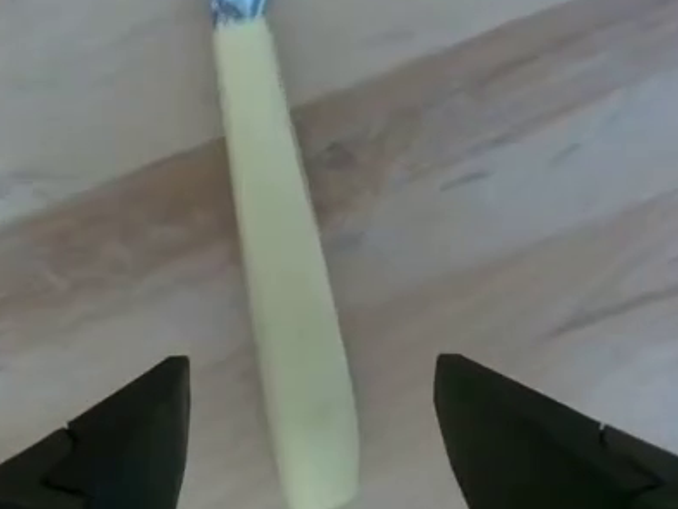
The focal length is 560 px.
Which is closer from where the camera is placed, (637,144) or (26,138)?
(26,138)

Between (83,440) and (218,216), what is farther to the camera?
(218,216)

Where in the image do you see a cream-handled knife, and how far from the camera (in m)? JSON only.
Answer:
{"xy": [280, 289], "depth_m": 0.112}

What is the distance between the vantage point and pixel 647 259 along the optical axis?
0.140 metres

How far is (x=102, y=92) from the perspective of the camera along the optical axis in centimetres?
10.3

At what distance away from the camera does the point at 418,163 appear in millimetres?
121

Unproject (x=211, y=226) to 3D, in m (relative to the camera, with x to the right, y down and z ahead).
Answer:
(-0.027, -0.006, 0.116)

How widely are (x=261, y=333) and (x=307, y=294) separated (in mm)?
14

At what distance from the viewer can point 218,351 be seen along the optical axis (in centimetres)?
12.6

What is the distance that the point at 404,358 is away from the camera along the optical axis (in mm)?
136

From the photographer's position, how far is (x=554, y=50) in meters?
0.119

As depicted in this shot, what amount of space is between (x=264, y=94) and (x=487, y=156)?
1.96 inches

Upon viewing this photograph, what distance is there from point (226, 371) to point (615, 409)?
0.332 feet

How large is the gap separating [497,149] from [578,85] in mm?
20

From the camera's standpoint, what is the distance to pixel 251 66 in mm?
101

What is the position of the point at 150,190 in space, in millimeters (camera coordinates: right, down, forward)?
(-39, -13, 111)

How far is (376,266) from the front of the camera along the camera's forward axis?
0.127 metres
